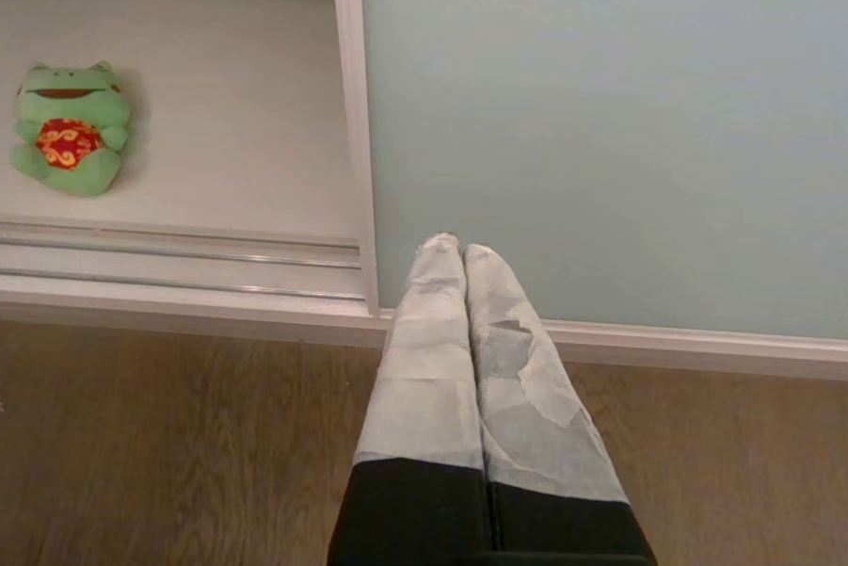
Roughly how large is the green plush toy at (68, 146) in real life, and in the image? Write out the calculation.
Actual size: about 15.3 cm
Edges: (63, 191), (78, 69)
Size in pixels = sqrt((78 - 63)^2 + (191 - 69)^2) = 123 px
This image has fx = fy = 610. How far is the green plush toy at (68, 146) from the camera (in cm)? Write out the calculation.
Distance from the camera = focal length * actual size / size in pixels = 610 * 15.3 / 123 = 75.9 cm
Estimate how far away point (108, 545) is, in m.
0.634
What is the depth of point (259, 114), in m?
0.800
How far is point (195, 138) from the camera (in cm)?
77.9
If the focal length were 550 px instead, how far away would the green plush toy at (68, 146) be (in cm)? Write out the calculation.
Distance from the camera = focal length * actual size / size in pixels = 550 * 15.3 / 123 = 68.4 cm
